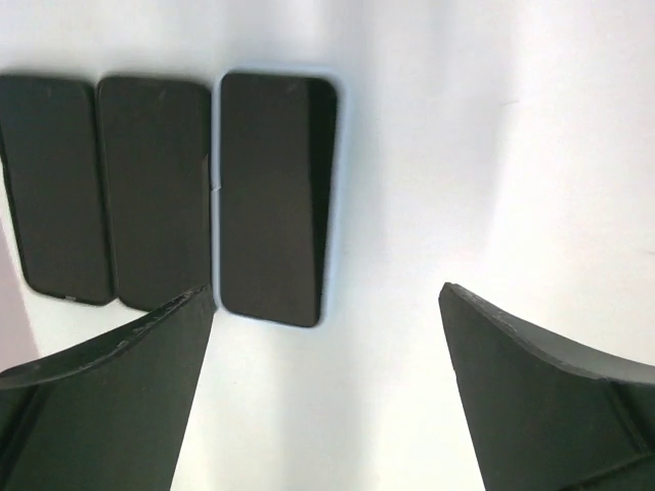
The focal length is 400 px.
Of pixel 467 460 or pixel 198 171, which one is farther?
pixel 467 460

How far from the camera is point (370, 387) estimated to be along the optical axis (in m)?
0.26

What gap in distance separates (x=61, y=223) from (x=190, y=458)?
20.3 centimetres

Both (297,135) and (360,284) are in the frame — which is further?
(360,284)

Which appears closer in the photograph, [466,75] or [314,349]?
[466,75]

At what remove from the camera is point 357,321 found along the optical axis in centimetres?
25.0

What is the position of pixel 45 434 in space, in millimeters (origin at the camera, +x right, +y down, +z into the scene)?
(-46, 30, 64)

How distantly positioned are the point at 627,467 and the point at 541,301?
0.582 feet

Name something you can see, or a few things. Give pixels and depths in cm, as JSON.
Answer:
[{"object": "phone", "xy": [274, 199], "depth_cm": 23.0}]

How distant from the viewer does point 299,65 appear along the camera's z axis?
8.45 inches

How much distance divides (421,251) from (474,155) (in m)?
0.06

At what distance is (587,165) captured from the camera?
19.9 cm

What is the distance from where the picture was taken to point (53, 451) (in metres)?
0.07

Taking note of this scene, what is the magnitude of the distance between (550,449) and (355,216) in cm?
16.7

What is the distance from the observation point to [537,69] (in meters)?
0.19

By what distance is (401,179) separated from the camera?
220mm

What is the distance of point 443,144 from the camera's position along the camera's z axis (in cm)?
21.1

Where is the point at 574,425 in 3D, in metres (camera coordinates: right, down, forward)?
(0.043, 0.031, 0.069)
